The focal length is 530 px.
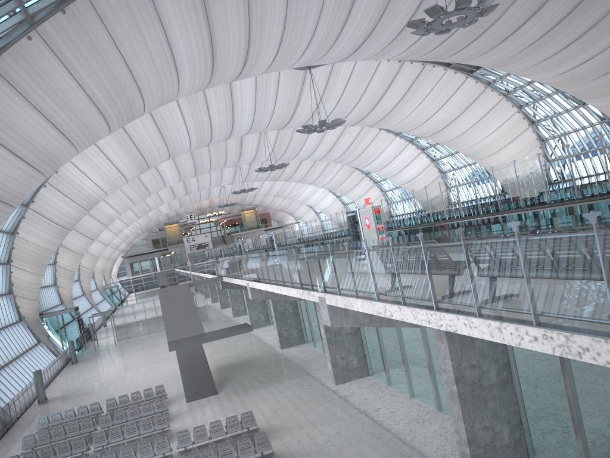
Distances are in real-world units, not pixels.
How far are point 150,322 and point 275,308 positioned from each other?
2098 centimetres

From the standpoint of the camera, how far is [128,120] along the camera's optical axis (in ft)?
95.5

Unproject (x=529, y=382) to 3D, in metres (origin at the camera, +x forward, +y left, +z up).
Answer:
(12.44, -5.28, -3.61)

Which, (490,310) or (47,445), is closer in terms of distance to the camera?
(490,310)

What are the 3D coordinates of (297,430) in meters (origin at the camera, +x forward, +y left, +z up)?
(17.57, 0.25, -6.71)

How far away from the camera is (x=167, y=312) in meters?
26.1

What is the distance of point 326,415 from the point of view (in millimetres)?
18445

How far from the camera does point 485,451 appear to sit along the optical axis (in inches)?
497

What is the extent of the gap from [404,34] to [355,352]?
19.6 meters

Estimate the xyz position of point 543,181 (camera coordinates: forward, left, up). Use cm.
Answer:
(1332, -602, 119)

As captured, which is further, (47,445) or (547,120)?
(547,120)

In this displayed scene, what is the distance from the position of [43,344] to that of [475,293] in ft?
143

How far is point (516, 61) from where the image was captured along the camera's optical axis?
1442 inches

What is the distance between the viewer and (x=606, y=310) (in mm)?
4337

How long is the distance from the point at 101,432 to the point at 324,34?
73.7 feet

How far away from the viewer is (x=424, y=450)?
14.5 metres

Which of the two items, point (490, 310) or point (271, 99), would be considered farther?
point (271, 99)

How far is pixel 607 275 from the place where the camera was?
4267 millimetres

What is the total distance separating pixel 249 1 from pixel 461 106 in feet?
99.4

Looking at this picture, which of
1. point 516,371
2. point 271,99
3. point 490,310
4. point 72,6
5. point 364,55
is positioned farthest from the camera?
point 271,99

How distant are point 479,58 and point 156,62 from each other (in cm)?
2285

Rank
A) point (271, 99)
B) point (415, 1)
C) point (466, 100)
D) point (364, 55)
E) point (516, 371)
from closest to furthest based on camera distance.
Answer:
point (516, 371) → point (415, 1) → point (364, 55) → point (271, 99) → point (466, 100)

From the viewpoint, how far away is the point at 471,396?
12.6 meters
